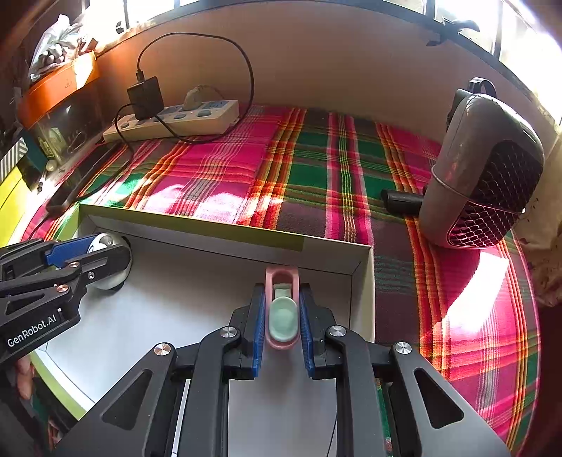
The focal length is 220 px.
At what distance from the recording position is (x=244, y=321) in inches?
3.45

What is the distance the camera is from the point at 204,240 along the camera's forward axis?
0.135 metres

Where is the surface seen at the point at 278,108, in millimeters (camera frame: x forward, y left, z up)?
(310, 1, 207)

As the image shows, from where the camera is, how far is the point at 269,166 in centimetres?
21.2

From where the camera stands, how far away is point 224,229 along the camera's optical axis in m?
0.122

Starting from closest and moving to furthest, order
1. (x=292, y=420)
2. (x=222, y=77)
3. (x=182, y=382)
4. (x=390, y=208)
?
(x=182, y=382) → (x=292, y=420) → (x=390, y=208) → (x=222, y=77)

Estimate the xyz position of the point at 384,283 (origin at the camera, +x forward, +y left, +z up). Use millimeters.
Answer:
(136, -73, -33)

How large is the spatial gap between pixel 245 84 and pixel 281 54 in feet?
0.271

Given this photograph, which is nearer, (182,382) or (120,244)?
(182,382)

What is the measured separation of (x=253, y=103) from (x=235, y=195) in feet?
0.780

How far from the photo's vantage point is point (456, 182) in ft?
0.344

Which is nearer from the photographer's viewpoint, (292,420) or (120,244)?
(292,420)

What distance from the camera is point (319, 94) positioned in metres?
0.292

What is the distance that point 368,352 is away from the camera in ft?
0.213

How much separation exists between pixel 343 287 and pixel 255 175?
0.132m

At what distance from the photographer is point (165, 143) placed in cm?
25.2

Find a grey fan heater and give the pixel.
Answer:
(481, 179)

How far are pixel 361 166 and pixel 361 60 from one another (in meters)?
0.190
